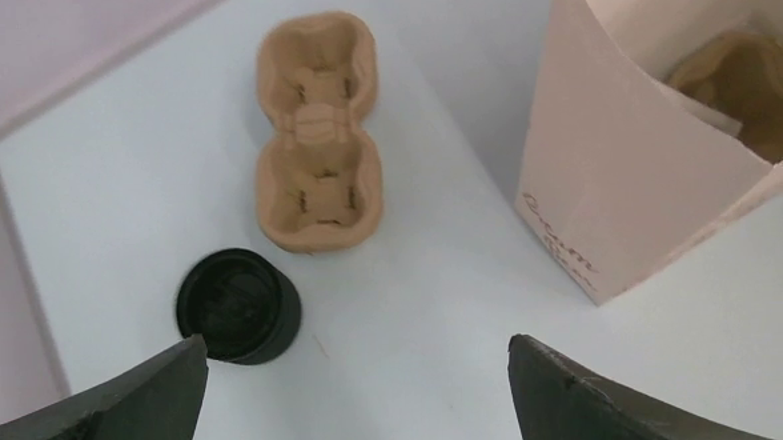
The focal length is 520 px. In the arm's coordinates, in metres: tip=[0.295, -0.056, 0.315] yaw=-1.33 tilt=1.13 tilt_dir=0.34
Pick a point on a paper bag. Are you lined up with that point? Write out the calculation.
Paper bag: at (630, 180)
Going straight down, the gripper lands at: (437, 387)
Offset right in the image ≈ 0.111 m
Offset up in the image ≈ 0.088 m
Image right, in the arm's axes = (cos(yaw), sin(yaw)) = (cos(-1.33), sin(-1.33)) = (0.238, -0.971)
Image up, in the arm's axes = (-sin(yaw), cos(yaw)) = (0.971, 0.238)
Move = offset right × image right + offset up × image up = 0.111 × (0.238, -0.971) + 0.088 × (0.971, 0.238) = (0.112, -0.087) m
Target = tip + move = (0.295, -0.056) + (0.112, -0.087) = (0.407, -0.143) m
Distance to move = √(0.112² + (-0.087)²) = 0.142 m
Lined up (within 0.02 m)? 0.142 ≥ 0.02, so no
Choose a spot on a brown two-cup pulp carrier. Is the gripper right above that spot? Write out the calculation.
Brown two-cup pulp carrier: at (320, 183)
Going straight down, the gripper lands at: (437, 387)
Offset right in the image ≈ -0.095 m
Offset up in the image ≈ 0.182 m
Image right, in the arm's axes = (cos(yaw), sin(yaw)) = (cos(-1.33), sin(-1.33)) = (0.238, -0.971)
Image up, in the arm's axes = (-sin(yaw), cos(yaw)) = (0.971, 0.238)
Move = offset right × image right + offset up × image up = -0.095 × (0.238, -0.971) + 0.182 × (0.971, 0.238) = (0.154, 0.136) m
Target = tip + move = (0.295, -0.056) + (0.154, 0.136) = (0.449, 0.080) m
Distance to move = √(0.154² + 0.136²) = 0.205 m
Lined up (within 0.02 m)? 0.205 ≥ 0.02, so no
